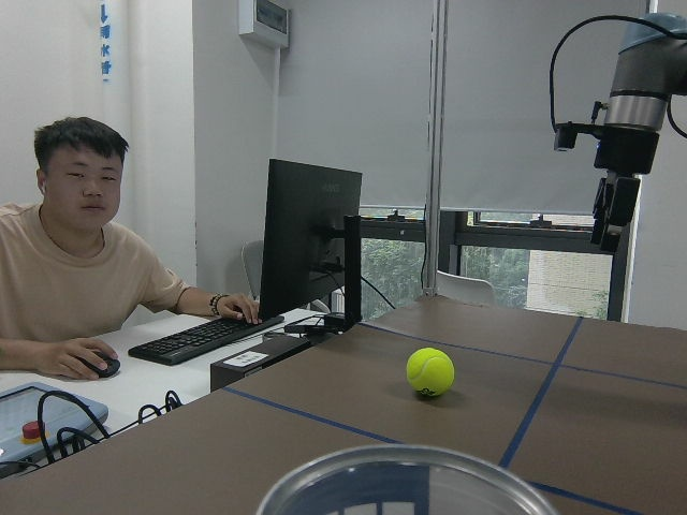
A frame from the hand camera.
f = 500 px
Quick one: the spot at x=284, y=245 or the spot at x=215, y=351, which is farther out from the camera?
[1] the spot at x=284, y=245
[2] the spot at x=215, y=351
[2] the spot at x=215, y=351

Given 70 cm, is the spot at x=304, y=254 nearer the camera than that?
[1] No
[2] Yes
[1] No

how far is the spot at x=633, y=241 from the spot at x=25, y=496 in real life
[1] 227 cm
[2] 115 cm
[1] 227 cm

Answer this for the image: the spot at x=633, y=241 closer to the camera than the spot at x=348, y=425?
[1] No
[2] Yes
[1] No

